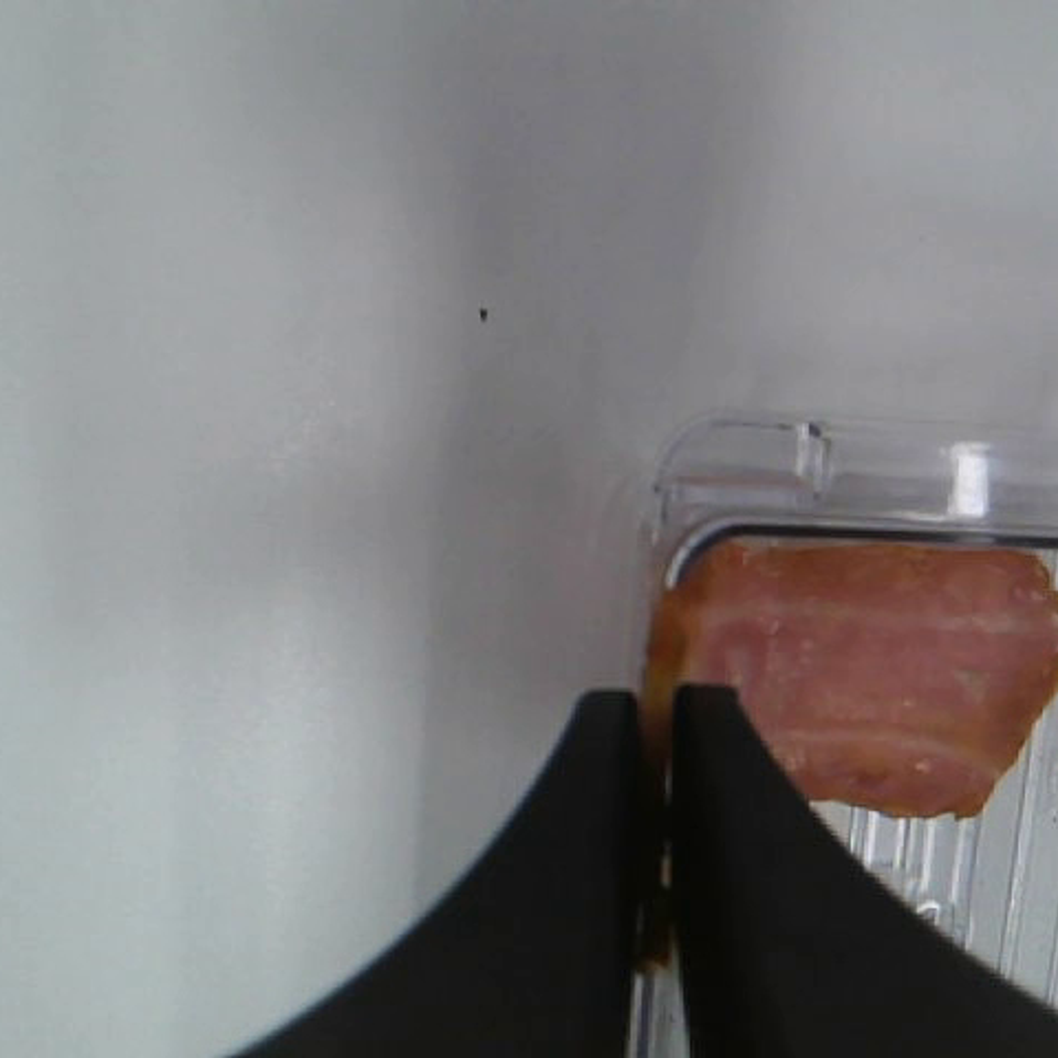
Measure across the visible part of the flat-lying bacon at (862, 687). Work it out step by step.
Actual size ~ 4.7 cm
Endpoints: (856, 804), (870, 544)
Size in pixels = sqrt((870 - 856)**2 + (804 - 544)**2) = 260 px
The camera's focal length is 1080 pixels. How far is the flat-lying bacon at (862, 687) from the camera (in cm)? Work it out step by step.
Distance from the camera = focal length * actual size / size in pixels = 1080 * 4.7 / 260 = 19.5 cm
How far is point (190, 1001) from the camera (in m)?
0.180
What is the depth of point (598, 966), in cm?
6.9
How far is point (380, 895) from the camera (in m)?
0.183
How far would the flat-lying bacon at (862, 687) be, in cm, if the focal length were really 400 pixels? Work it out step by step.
Distance from the camera = focal length * actual size / size in pixels = 400 * 4.7 / 260 = 7.2 cm
